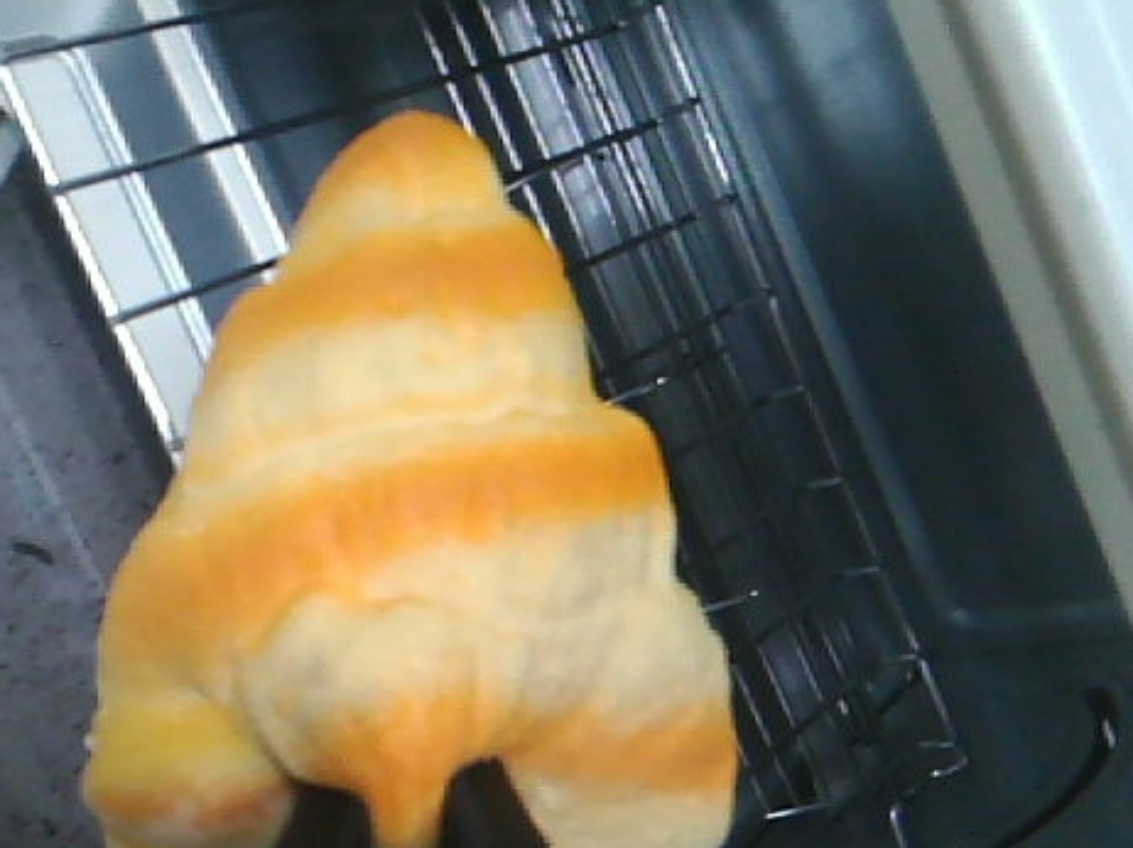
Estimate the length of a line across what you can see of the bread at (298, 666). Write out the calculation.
True size: about 6.3 cm
Opposite edges: (95, 735), (673, 539)
Size in pixels = sqrt((673 - 95)^2 + (735 - 539)^2) = 610 px
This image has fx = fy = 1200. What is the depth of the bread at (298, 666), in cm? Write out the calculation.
Distance = focal length * true size / size in pixels = 1200 * 6.3 / 610 = 12.4 cm
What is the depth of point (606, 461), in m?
0.123
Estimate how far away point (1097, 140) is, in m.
0.143
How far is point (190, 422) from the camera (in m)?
0.135
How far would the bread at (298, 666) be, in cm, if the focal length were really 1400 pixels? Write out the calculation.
Distance = focal length * true size / size in pixels = 1400 * 6.3 / 610 = 14.5 cm
